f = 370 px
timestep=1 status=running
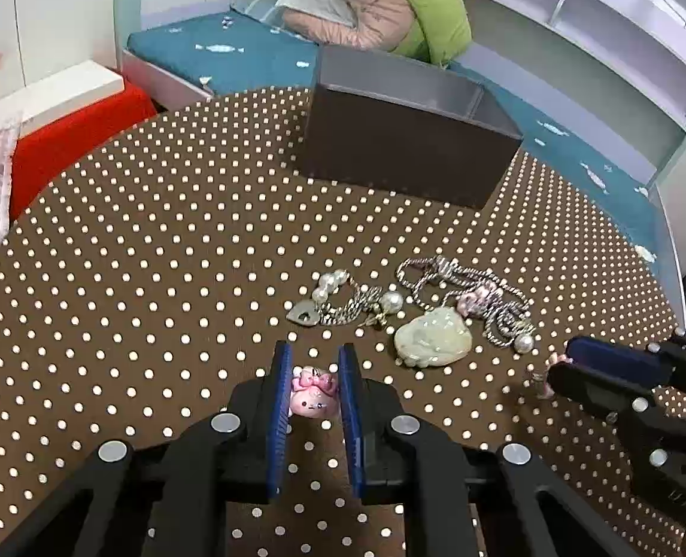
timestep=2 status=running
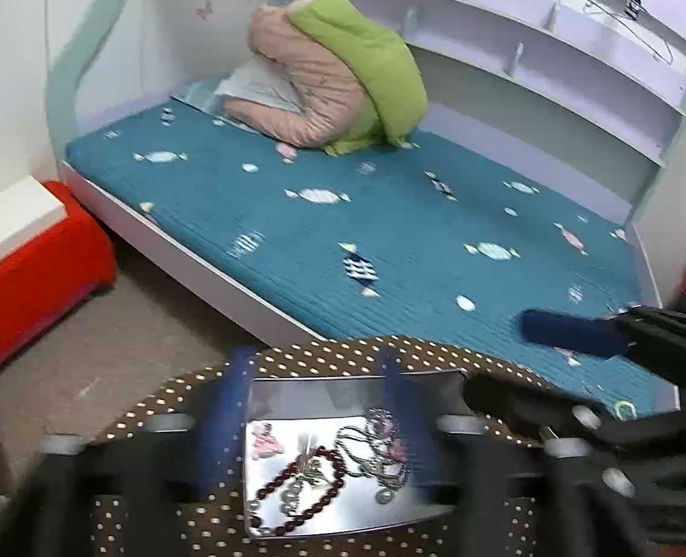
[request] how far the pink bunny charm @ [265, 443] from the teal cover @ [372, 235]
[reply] The real-world distance between the pink bunny charm @ [265, 443] and the teal cover @ [372, 235] is approximately 715 millimetres.
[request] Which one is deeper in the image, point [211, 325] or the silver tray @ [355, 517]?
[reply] As for the silver tray @ [355, 517] and point [211, 325], the farther away is point [211, 325].
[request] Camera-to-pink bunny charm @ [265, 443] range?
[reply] Measured from the camera, the pink bunny charm @ [265, 443] is 233 millimetres away.
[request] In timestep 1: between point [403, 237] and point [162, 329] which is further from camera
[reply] Of point [403, 237] and point [162, 329], the more distant from the viewpoint is point [403, 237].
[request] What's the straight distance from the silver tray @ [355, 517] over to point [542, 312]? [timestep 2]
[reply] The silver tray @ [355, 517] and point [542, 312] sit about 174 millimetres from each other.
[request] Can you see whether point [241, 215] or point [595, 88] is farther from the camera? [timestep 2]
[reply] Between point [241, 215] and point [595, 88], the more distant from the lens is point [595, 88].
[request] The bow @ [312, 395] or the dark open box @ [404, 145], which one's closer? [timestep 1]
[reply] Of the dark open box @ [404, 145] and the bow @ [312, 395], the shallower in depth is the bow.
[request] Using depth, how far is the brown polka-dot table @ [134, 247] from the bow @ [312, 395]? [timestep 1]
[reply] A string stretched from the brown polka-dot table @ [134, 247] to the bow @ [312, 395] would measure 126 millimetres.
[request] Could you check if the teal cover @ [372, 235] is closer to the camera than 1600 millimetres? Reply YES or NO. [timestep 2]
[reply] YES
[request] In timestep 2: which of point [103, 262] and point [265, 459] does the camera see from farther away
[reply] Of point [103, 262] and point [265, 459], the more remote from the camera is point [103, 262].
